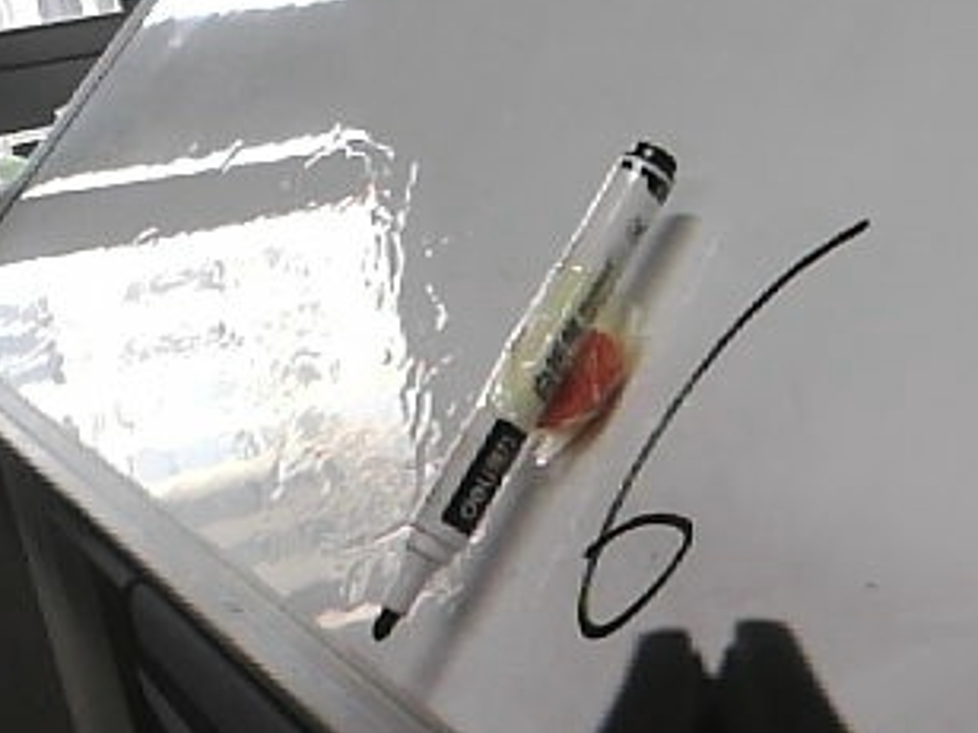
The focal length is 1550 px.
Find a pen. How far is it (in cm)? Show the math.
Pixel: (544, 344)
Opposite edges: (380, 640), (655, 146)
Apparent size = √((655 - 380)² + (640 - 146)²) = 565 px
Real size ≈ 14.3 cm
Depth = focal length × real size / apparent size = 1550 × 14.3 / 565 = 39.2 cm
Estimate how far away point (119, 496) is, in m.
0.563
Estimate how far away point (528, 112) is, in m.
0.509
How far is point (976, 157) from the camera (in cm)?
34.3
